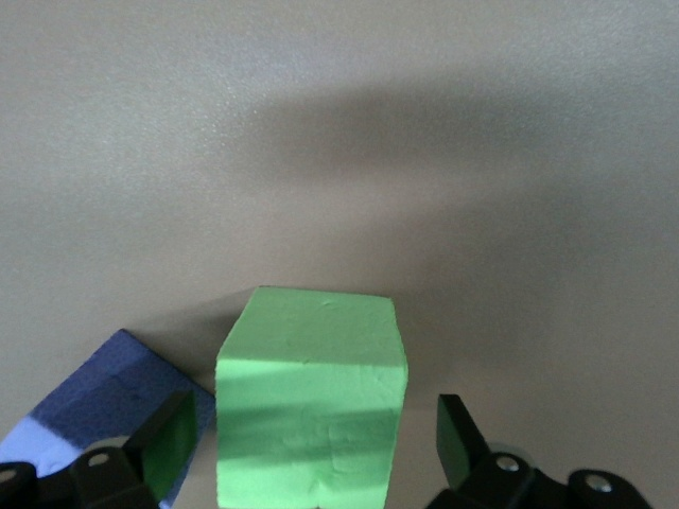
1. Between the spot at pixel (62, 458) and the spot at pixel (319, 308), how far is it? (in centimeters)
10.2 cm.
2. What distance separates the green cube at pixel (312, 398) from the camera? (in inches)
5.1 in.
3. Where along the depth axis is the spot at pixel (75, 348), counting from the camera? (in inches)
7.5 in.
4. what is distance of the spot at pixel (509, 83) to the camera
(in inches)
6.2 in.
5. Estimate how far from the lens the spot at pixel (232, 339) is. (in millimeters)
136 mm.
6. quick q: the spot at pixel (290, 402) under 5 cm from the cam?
No.
